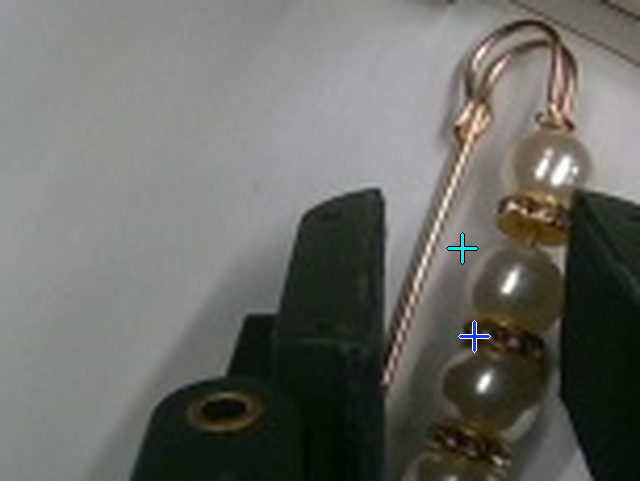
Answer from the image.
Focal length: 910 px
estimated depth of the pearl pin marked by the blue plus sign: 9.8 centimetres
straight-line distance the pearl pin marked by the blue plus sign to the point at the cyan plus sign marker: 2.0 centimetres
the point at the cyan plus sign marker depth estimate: 11.5 centimetres
